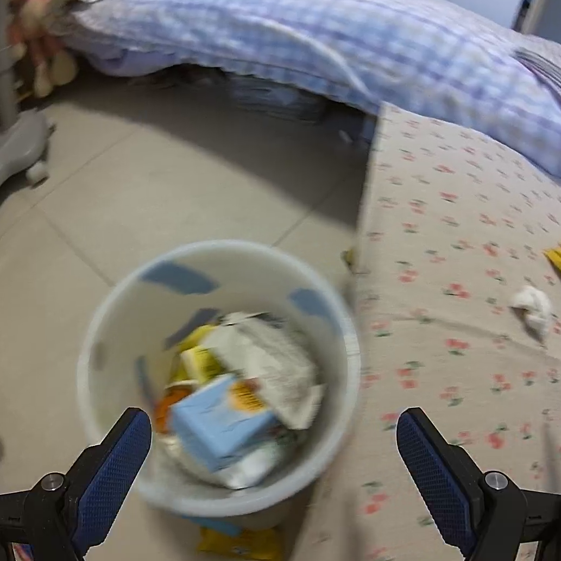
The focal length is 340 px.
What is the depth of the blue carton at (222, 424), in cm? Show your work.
True span ≈ 5.1 cm
Endpoints: (193, 392), (246, 450)
Span in the image = √((246 - 193)² + (450 - 392)²) = 79 px
Distance = focal length × true span / span in the image = 340 × 5.1 / 79 = 21.9 cm
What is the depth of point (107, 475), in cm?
6.9
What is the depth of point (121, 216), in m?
0.631
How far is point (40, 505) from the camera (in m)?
0.051
